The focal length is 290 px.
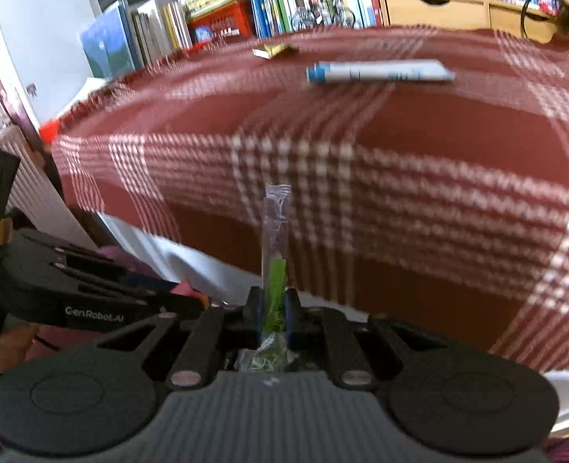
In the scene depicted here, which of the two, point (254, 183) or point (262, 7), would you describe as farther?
point (262, 7)

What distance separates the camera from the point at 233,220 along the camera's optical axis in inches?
9.54

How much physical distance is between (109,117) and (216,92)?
211 millimetres

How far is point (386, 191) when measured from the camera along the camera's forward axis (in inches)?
5.58

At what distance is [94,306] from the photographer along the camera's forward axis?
121 mm

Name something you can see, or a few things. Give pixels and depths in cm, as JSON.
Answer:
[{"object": "blue-and-white tube", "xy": [377, 71], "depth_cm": 20.1}, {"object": "yellowish wrapper", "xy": [276, 51], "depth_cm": 33.8}, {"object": "wooden box", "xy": [433, 8], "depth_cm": 44.2}, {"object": "red plaid cloth", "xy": [393, 192], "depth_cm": 14.0}]

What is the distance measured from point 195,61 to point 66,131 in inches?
12.66

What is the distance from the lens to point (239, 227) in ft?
0.803

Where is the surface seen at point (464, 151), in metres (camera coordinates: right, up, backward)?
(0.088, 0.038, -0.119)

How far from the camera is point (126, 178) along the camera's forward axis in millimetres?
313

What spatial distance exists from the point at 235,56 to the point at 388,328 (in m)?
0.530

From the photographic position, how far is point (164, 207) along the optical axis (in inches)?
11.86

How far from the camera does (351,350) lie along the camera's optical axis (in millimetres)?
69

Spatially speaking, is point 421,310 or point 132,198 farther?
point 132,198

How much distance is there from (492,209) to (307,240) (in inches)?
4.93

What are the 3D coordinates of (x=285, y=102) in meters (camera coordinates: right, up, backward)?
(0.002, 0.096, -0.205)

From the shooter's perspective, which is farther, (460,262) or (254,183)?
(254,183)

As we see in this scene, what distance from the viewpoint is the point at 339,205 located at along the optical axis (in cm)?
16.5
